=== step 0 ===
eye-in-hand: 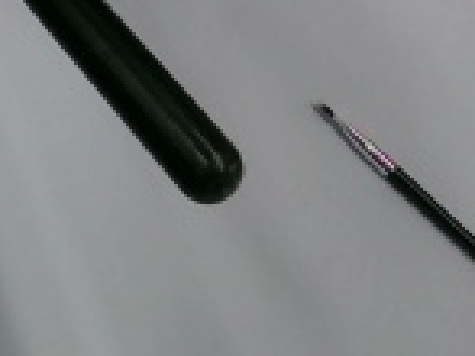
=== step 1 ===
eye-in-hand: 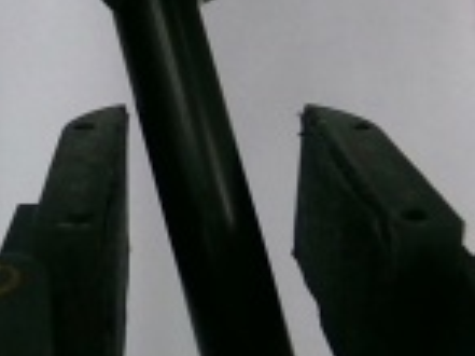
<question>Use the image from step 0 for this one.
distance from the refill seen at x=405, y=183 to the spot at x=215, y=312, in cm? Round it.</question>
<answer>They're about 9 cm apart.</answer>
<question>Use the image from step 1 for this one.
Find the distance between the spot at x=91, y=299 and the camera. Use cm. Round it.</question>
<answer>Estimated at 7 cm.</answer>
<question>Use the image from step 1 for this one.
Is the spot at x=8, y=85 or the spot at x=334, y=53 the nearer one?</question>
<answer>The spot at x=8, y=85 is closer to the camera.</answer>
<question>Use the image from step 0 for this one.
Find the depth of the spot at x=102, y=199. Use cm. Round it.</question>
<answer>The camera is 23 cm from the spot at x=102, y=199.</answer>
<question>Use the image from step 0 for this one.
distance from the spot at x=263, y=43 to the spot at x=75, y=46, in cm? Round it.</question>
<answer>That's roughly 15 cm.</answer>
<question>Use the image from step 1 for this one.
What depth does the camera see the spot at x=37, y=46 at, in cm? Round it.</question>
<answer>18 cm or so.</answer>
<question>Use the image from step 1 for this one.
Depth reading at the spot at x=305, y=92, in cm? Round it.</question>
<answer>Roughly 24 cm.</answer>
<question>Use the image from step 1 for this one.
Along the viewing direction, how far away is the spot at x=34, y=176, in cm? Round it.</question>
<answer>Roughly 18 cm from the viewpoint.</answer>
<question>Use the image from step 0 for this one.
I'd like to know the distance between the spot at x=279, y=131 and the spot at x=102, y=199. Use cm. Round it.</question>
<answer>About 7 cm, straight-line.</answer>
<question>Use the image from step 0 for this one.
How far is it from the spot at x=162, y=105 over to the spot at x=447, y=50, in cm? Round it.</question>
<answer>Just about 22 cm.</answer>
